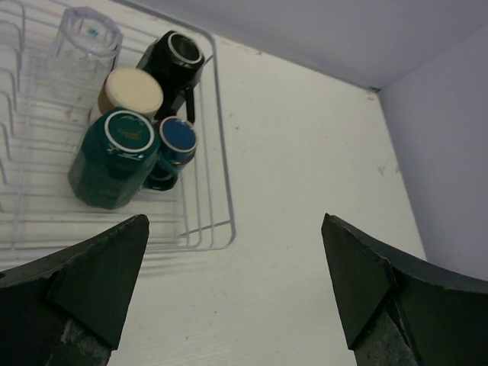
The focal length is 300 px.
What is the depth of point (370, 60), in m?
0.790
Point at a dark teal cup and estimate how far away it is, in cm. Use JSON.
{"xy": [110, 157], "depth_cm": 27.8}
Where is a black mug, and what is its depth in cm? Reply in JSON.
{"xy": [174, 65], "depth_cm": 36.9}
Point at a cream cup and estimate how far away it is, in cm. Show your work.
Position in the image: (131, 93)
Edges: (99, 95), (162, 92)
Size in pixels = sqrt((162 - 99)^2 + (95 - 92)^2) = 63 px
Real size ≈ 7.1 cm
Distance = focal length * real size / size in pixels = 300 * 7.1 / 63 = 33.8 cm
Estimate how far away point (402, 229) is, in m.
0.745
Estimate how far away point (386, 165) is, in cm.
80.3
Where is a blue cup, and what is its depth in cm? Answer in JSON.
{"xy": [177, 141], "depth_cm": 35.7}
